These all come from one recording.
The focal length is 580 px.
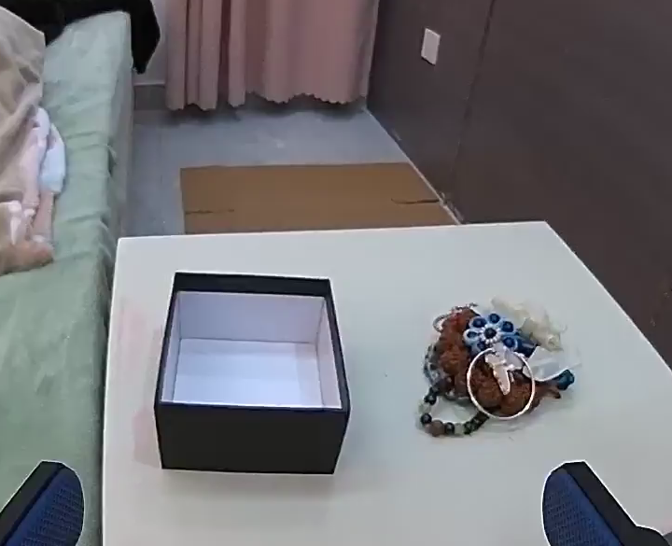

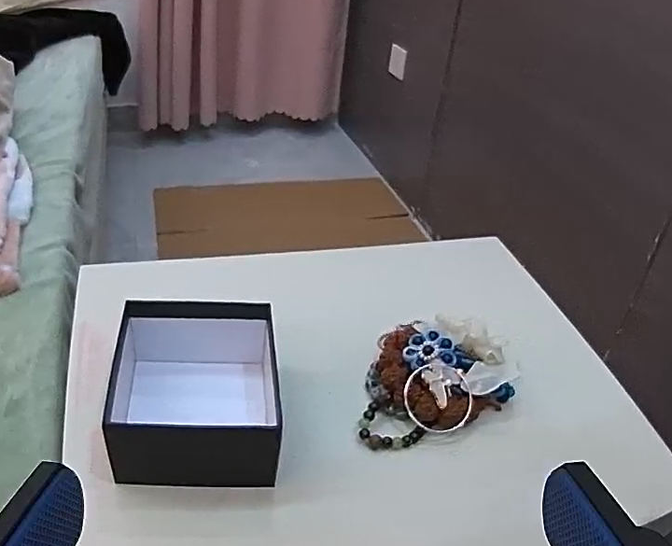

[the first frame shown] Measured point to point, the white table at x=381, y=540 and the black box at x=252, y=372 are 0.146 metres apart.
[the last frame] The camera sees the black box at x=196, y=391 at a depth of 0.399 metres.
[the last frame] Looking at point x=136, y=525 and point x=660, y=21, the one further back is point x=660, y=21.
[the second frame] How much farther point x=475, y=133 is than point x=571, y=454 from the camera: 0.867 metres.
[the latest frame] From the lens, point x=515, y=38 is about 1.064 metres away.
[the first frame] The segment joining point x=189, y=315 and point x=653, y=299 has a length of 0.777 metres.
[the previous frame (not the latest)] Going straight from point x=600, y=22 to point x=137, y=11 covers 1.091 metres.
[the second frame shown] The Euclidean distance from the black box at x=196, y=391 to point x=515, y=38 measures 0.989 metres.
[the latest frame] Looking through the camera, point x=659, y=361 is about 0.792 metres away.
